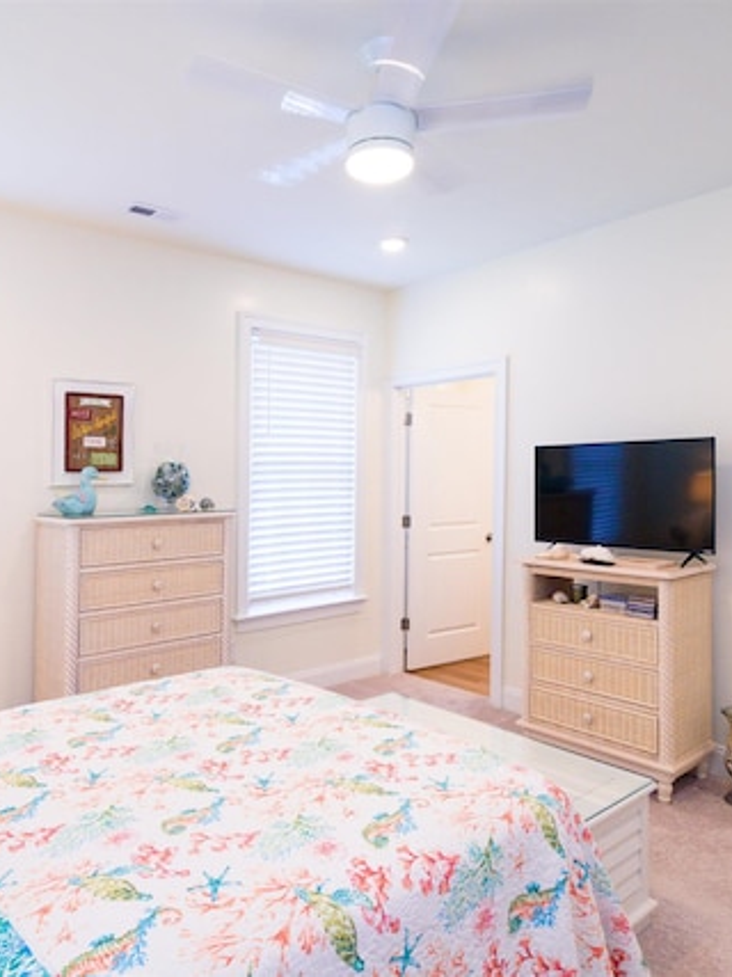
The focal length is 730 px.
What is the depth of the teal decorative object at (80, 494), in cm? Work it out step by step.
Opposite edges: (85, 466), (85, 517)
True span ≈ 25.2 cm
Apparent span = 517 − 466 = 51 px
Distance = focal length × true span / apparent span = 730 × 25.2 / 51 = 360.7 cm
